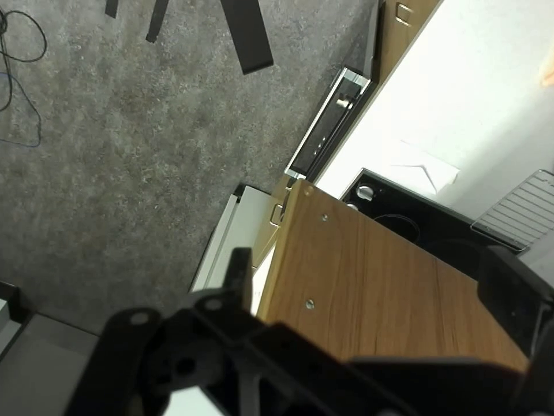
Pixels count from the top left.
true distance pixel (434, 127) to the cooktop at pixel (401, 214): 0.28 m
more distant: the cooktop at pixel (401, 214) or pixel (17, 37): pixel (17, 37)
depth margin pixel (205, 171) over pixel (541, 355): 2.41 m
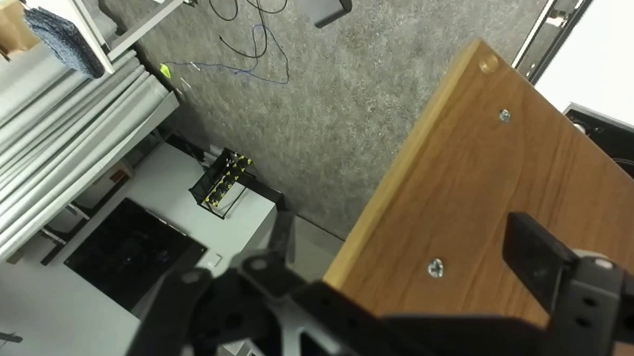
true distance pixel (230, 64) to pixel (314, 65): 0.85 m
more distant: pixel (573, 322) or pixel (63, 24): pixel (63, 24)
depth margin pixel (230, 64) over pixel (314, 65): 0.50 m
